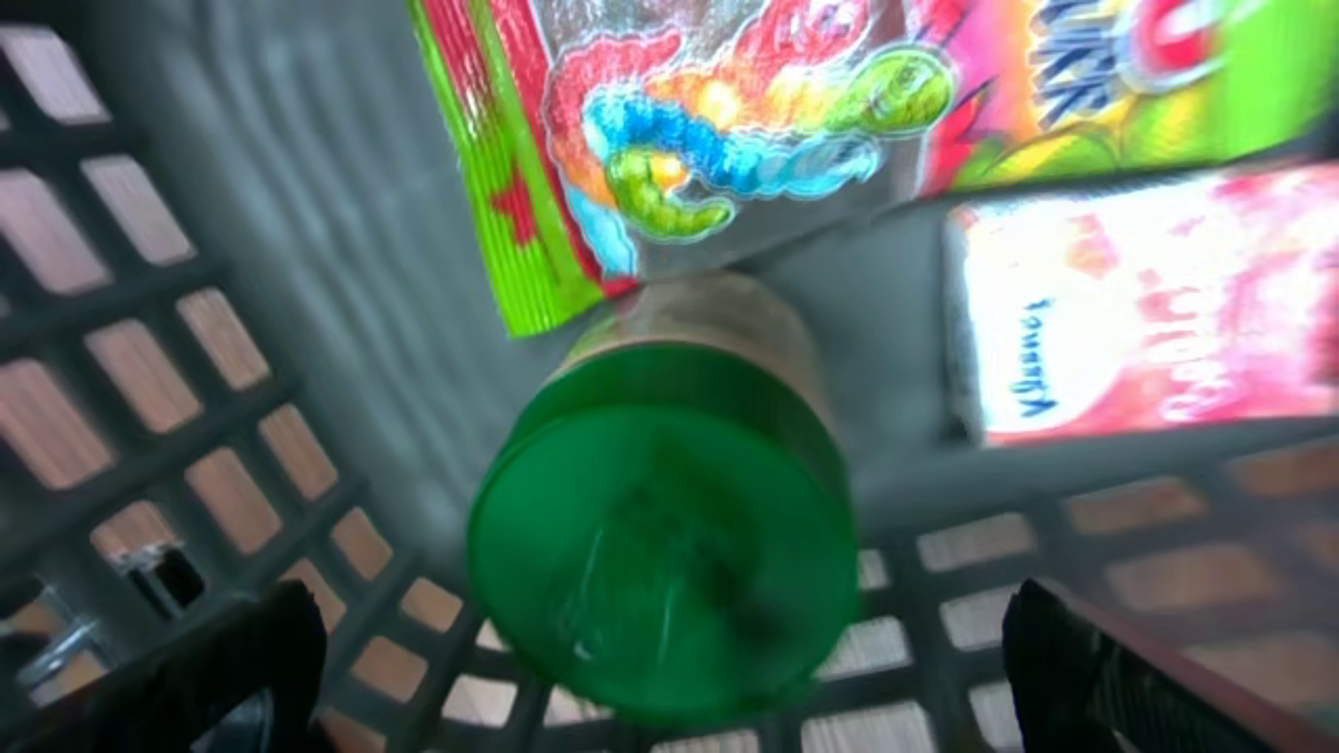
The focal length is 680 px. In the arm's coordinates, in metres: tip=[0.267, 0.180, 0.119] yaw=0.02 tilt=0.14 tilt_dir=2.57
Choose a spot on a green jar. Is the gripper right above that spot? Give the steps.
Green jar: pixel (662, 530)
Where the gripper would land: (675, 559)
Error right in the image ≈ -0.002 m
Error up in the image ≈ 0.005 m
Image right, in the arm's axes = (cos(yaw), sin(yaw)) = (cos(0.02), sin(0.02)) = (1.000, 0.020)
Image up, in the arm's axes = (-sin(yaw), cos(yaw)) = (-0.020, 1.000)
Move = error right × image right + error up × image up = -0.002 × (1.000, 0.020) + 0.005 × (-0.020, 1.000) = (-0.002, 0.005) m
Goal = tip + move = (0.267, 0.180) + (-0.002, 0.005) = (0.265, 0.185) m
Length of the move = √((-0.002)² + 0.005²) = 0.005 m
Lined up (within 0.02 m)? 0.005 < 0.02, so yes
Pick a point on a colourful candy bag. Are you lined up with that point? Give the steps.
Colourful candy bag: pixel (1145, 316)
Where the gripper would land: (675, 559)
Error right in the image ≈ 0.091 m
Error up in the image ≈ 0.028 m
Image right, in the arm's axes = (cos(yaw), sin(yaw)) = (cos(0.02), sin(0.02)) = (1.000, 0.020)
Image up, in the arm's axes = (-sin(yaw), cos(yaw)) = (-0.020, 1.000)
Move = error right × image right + error up × image up = 0.091 × (1.000, 0.020) + 0.028 × (-0.020, 1.000) = (0.090, 0.030) m
Goal = tip + move = (0.267, 0.180) + (0.090, 0.030) = (0.357, 0.210) m
Length of the move = √(0.090² + 0.030²) = 0.095 m
Lined up (within 0.02 m)? 0.095 ≥ 0.02, so no
